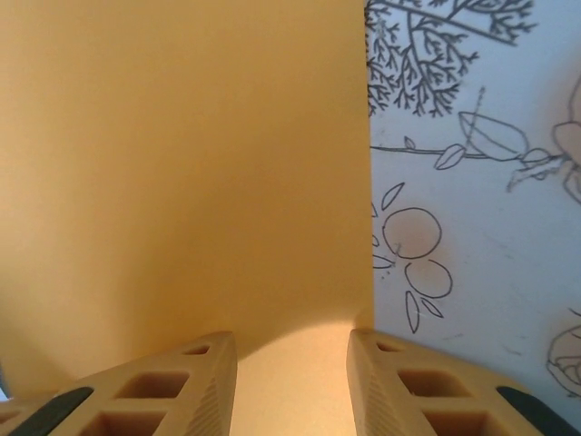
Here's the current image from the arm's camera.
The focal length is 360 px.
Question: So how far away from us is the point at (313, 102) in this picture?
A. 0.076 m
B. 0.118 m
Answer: A

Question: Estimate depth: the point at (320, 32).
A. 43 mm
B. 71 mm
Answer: B

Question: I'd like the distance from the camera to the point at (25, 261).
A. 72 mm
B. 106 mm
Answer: B

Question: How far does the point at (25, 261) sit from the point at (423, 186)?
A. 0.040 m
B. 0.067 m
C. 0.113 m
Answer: C

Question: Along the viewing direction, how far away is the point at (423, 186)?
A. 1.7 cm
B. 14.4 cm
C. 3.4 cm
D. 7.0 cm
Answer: D

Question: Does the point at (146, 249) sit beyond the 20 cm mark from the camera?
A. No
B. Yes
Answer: A

